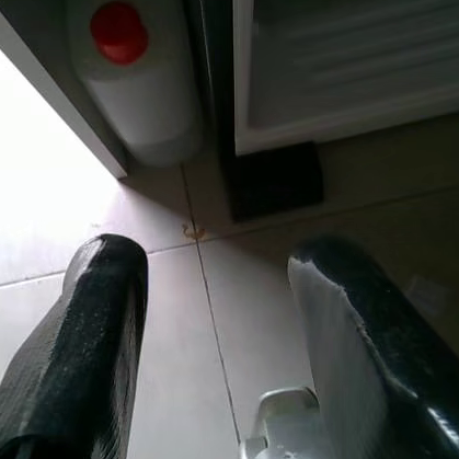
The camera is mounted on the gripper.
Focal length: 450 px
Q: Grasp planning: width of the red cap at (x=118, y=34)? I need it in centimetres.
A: 4.0 cm
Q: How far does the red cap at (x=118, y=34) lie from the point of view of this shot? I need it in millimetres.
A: 352 mm
